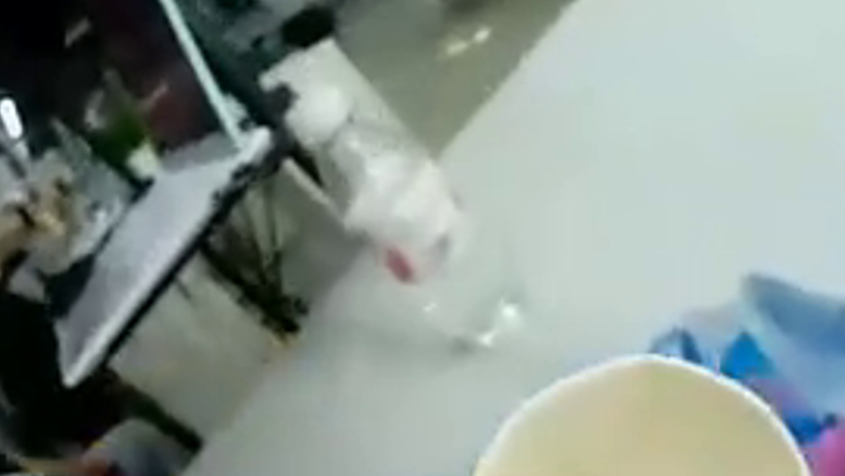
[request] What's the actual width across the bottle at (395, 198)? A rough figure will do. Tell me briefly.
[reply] The span of the bottle at (395, 198) from edge to edge is 5 centimetres.
